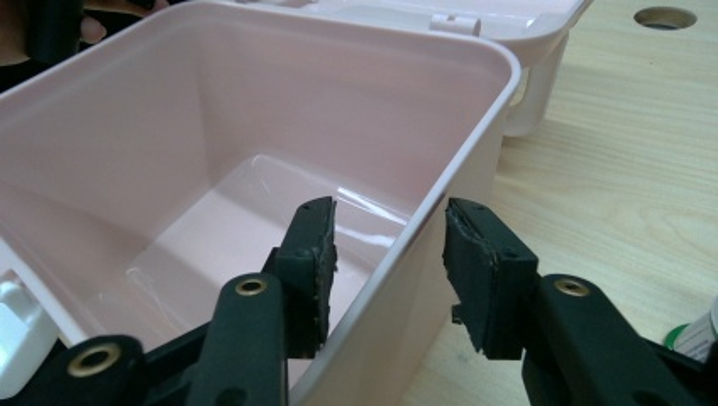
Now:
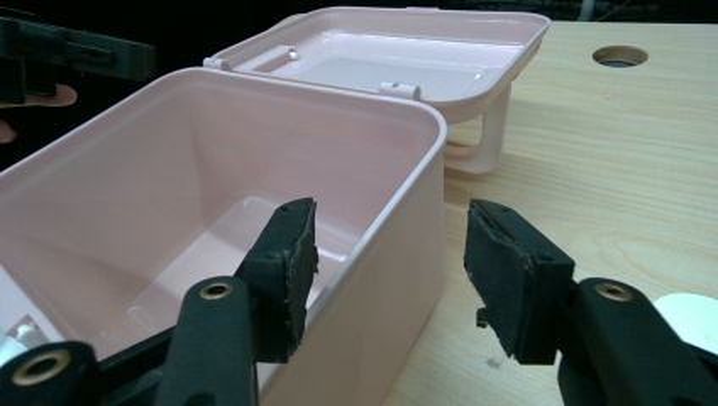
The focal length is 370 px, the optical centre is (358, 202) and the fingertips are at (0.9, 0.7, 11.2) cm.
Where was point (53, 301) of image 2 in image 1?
[44, 259]
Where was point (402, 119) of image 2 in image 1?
[462, 61]
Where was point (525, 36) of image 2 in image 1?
out of view
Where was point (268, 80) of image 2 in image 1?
[293, 13]
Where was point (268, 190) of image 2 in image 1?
[280, 148]
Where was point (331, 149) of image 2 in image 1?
[363, 100]
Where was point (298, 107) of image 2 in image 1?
[329, 47]
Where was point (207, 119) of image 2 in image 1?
[216, 62]
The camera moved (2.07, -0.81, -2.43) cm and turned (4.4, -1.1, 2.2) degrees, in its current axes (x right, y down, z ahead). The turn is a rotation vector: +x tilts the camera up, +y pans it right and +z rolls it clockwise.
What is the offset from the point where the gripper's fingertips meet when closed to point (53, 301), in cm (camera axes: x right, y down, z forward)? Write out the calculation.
Same point in image 1: (44, 259)
Lens distortion: small
Corrected for the turn = (44, 259) rotated by (-4.4, 1.1, -2.2) degrees = (54, 299)
Parallax in y = 299 - 301 = -2 px, too small to triangulate
Depth: about 23.3 cm
Right of the camera: about -19.5 cm
Down from the camera: about 6.4 cm
Offset = (right, down, depth) - fingertips = (-19.5, 6.4, 23.3) - (0.9, 0.7, 11.2) = (-20.4, 5.7, 12.1) cm
Is that point where the fingertips would close? no
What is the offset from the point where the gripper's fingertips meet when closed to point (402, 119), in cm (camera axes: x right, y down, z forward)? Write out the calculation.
Same point in image 1: (462, 61)
Lens distortion: small
Corrected for the turn = (462, 61) rotated by (-4.4, 1.1, -2.2) degrees = (462, 88)
Parallax in x = 462 - 402 = 60 px
Pixels from centre = 462 - 358 = 104 px
Depth = (focal length * move right - pixels from centre * move ahead) / parallax = (370 * 2.07 - 104 * (-2.43)) / 60 = (765.9 - (-252.72)) / 60 = 1018.62 / 60 = 17.0 cm
Right of the camera = (x - centre x) * depth / focal length = (402 - 358) * 17.0 / 370 = 2.0 cm
Down from the camera = (y - centre y) * depth / focal length = (119 - 202) * 17.0 / 370 = -3.8 cm
Offset = (right, down, depth) - fingertips = (2.0, -3.8, 17.0) - (0.9, 0.7, 11.2) = (1.1, -4.5, 5.8) cm
Is that point where the fingertips would close? no
